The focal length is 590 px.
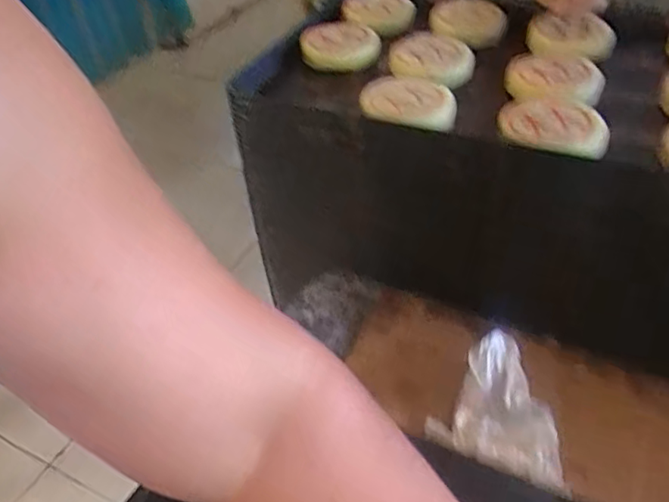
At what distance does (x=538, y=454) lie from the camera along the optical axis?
517mm

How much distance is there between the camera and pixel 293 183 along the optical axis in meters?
0.729

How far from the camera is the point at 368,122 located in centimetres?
61.8

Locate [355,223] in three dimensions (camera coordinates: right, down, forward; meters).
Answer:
(0.025, -0.033, 0.713)

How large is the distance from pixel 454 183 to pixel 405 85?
137 mm

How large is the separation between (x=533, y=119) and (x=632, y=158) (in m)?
0.100

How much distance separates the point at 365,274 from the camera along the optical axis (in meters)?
0.754

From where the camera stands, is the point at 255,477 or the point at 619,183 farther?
the point at 619,183

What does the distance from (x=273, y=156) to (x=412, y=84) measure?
18.7 cm

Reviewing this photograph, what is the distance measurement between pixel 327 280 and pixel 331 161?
0.164m

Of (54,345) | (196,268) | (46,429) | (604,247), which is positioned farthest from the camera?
(46,429)

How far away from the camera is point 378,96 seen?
0.643 meters

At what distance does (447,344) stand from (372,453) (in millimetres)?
337

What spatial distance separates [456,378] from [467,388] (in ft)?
0.191

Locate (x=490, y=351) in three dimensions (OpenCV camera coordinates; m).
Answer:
(0.155, 0.100, 0.586)

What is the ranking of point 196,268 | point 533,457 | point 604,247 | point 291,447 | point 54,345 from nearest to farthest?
point 54,345, point 196,268, point 291,447, point 533,457, point 604,247

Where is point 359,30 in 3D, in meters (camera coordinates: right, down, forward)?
(0.033, -0.295, 0.788)

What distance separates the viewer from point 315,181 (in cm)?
70.7

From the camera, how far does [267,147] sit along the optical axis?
28.33 inches

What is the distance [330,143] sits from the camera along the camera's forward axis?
0.654 m

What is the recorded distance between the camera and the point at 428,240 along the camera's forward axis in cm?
69.0

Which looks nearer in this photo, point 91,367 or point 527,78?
point 91,367

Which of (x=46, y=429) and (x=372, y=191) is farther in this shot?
(x=46, y=429)
